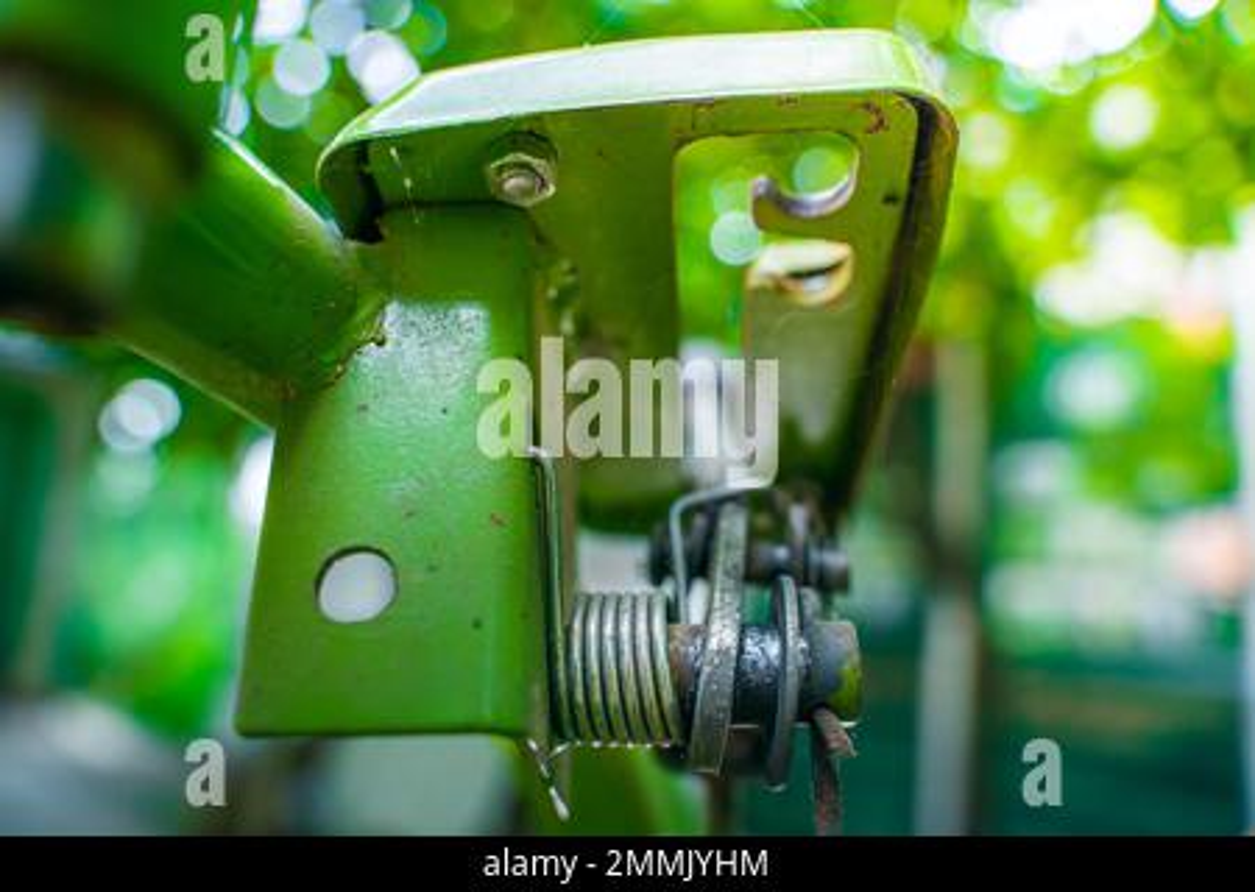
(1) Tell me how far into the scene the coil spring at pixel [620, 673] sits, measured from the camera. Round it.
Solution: The camera is 0.28 meters from the coil spring at pixel [620, 673].
